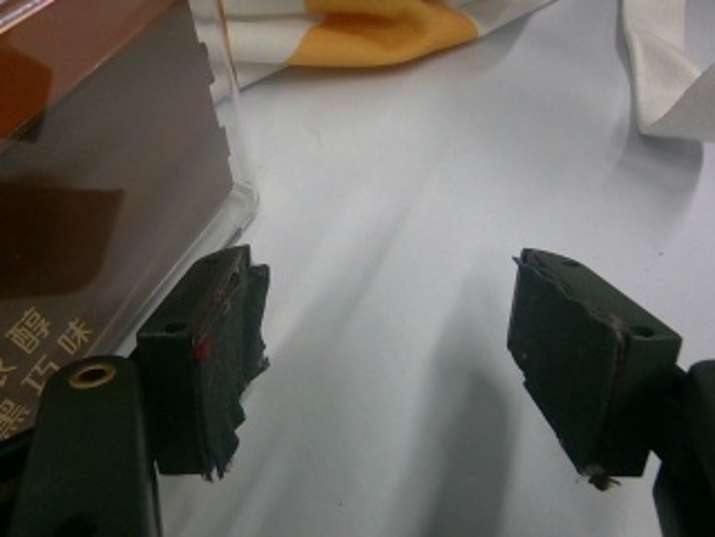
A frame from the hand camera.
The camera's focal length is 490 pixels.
Operator: Compute the depth difference, the spot at pixel x=573, y=39 minus the spot at pixel x=61, y=155. Use m. A rough figure will do.
Robot: The spot at pixel x=573, y=39 is 0.11 m farther back.
Operator: Is the spot at pixel x=577, y=488 less than 0.24 m away from where the picture was taken? Return a boolean.
Robot: True
Operator: Figure out the depth difference between the spot at pixel x=452, y=231 and the closer spot at pixel x=18, y=381
Use m. A rough figure will do.
Robot: The spot at pixel x=452, y=231 is 0.05 m farther back.
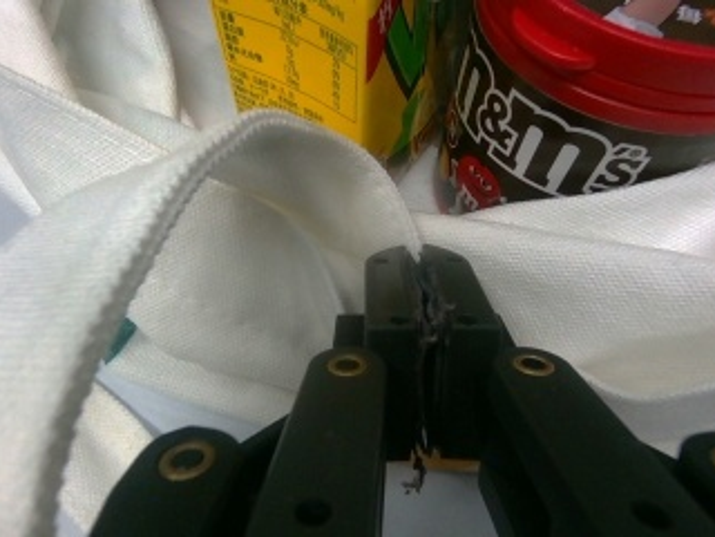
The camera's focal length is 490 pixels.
Operator: Compute the depth difference, the white bag near x=606, y=291 minus the spot at pixel x=39, y=312. Use m. A rough figure will do.
Robot: The white bag near x=606, y=291 is 0.06 m farther back.
Operator: Is the spot at pixel x=503, y=439 less than 0.04 m away from where the picture was taken? Return a boolean.
Robot: False
